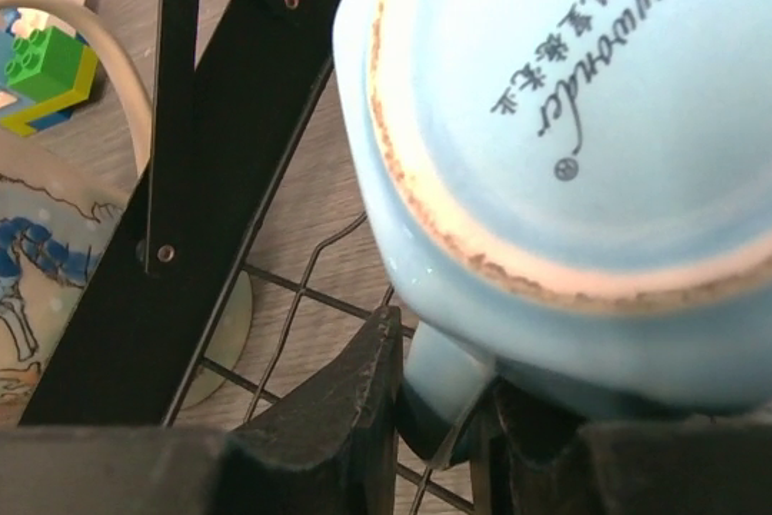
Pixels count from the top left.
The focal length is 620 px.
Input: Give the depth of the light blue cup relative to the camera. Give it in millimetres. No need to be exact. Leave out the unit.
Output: 72
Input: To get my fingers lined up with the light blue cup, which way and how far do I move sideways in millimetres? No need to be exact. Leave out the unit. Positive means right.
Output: 33
